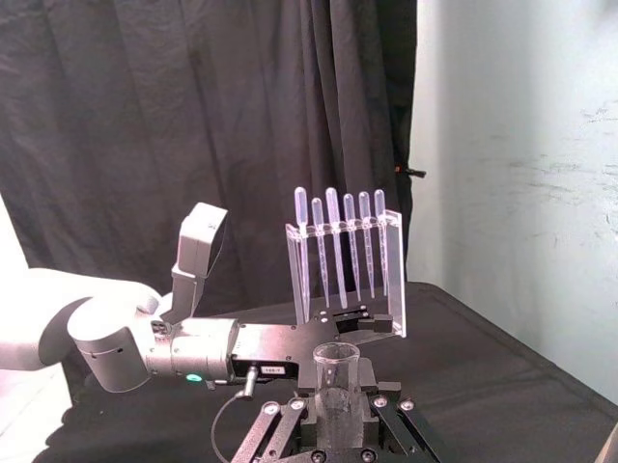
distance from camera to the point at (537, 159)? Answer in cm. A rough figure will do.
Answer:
82
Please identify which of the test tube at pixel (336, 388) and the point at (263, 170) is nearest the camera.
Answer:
test tube at pixel (336, 388)
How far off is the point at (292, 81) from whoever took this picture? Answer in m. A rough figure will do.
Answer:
1.08
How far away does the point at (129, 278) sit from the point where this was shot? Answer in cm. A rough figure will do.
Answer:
129
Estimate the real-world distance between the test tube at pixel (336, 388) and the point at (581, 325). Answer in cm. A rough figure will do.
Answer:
82
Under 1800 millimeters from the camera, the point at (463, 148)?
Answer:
Yes.
